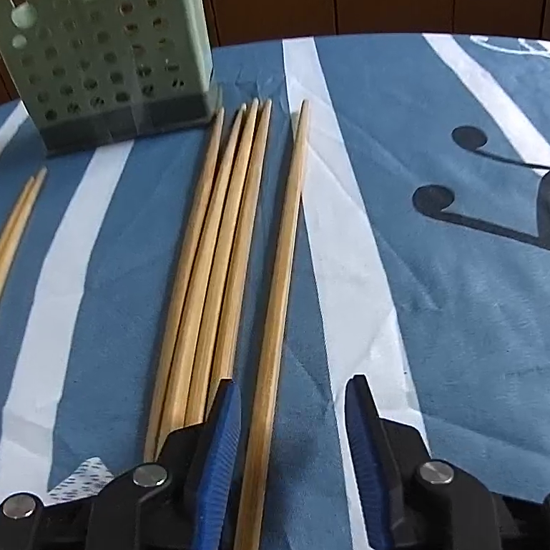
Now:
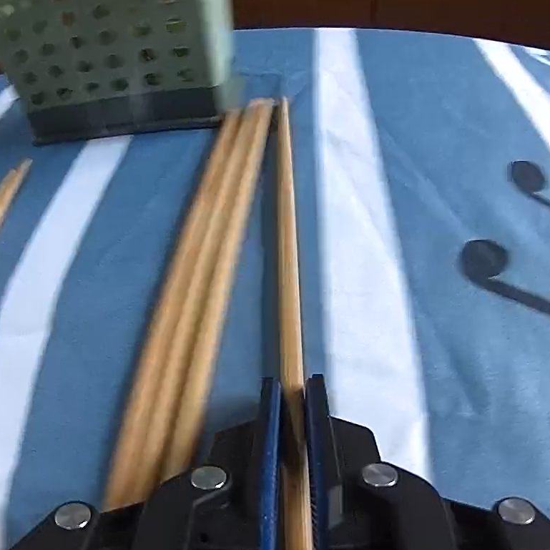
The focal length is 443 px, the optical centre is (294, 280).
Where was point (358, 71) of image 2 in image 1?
[318, 71]
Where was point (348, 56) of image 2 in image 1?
[308, 60]
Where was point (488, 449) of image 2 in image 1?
[449, 331]
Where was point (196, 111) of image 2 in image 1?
[188, 116]
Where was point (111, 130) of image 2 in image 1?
[115, 137]
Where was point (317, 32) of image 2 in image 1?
[281, 43]
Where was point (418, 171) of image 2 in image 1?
[374, 141]
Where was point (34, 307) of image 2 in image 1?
[69, 274]
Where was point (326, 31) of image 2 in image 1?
[288, 42]
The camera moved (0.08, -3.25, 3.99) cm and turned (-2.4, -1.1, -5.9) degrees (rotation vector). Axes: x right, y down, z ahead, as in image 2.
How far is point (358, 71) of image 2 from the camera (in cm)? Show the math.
In image 1: (318, 71)
Lens distortion: too large to triangulate
Depth by eye ≈ 26.2 cm
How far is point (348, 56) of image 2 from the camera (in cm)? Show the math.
In image 1: (308, 60)
Lens distortion: too large to triangulate
Depth by eye ≈ 27.7 cm
